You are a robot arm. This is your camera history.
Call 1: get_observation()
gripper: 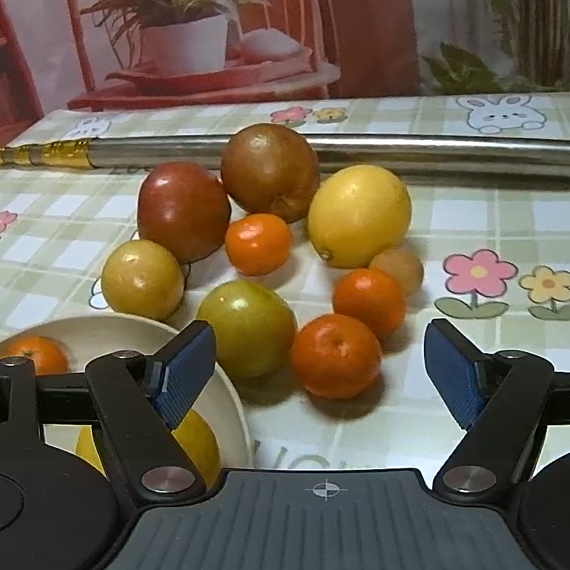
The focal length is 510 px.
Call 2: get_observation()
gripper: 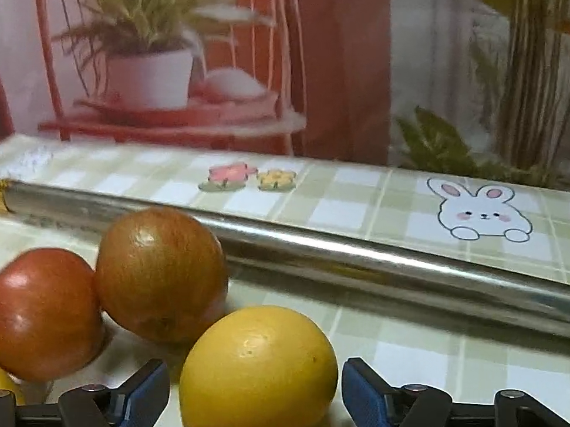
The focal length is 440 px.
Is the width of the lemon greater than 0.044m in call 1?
Yes.
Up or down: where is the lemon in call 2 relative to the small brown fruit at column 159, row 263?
Down.
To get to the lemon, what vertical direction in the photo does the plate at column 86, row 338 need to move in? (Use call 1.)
Up.
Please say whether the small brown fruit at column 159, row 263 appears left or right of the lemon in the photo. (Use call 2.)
Left.
